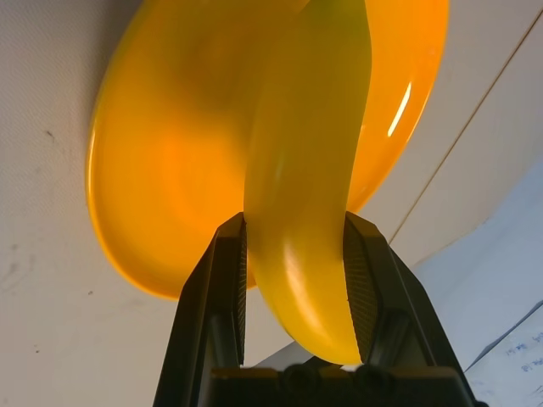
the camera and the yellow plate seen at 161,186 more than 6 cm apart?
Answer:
Yep.
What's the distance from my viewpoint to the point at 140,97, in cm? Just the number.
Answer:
11.0
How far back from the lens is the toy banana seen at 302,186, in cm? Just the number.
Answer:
10.4
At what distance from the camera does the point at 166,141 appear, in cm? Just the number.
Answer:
12.6
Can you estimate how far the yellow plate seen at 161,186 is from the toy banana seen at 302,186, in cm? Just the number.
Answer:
6.3
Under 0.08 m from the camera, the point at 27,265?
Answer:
Nope.
